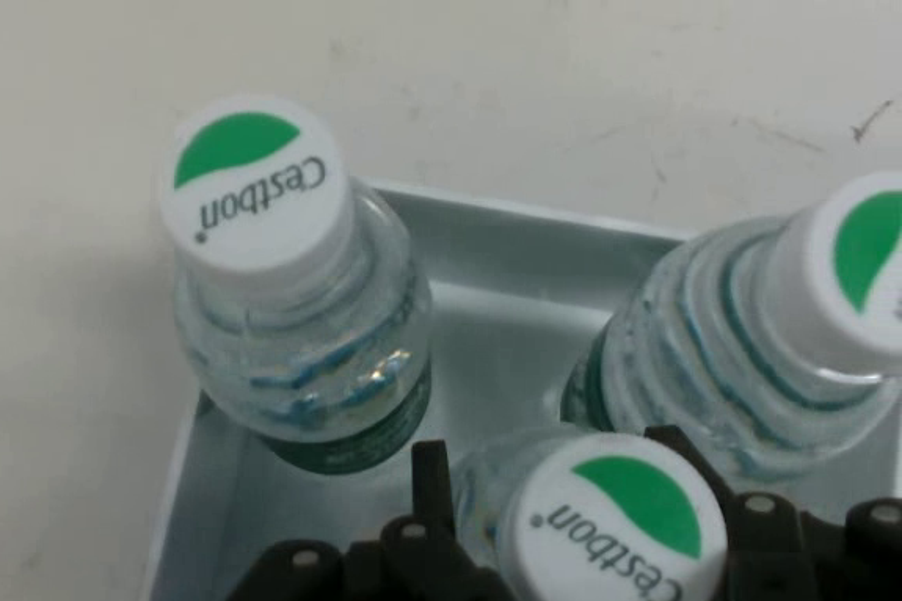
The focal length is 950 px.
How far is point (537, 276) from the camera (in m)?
0.326
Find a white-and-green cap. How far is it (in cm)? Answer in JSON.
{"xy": [611, 534], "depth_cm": 14.7}
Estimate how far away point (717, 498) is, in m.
0.157
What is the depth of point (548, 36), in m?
0.374
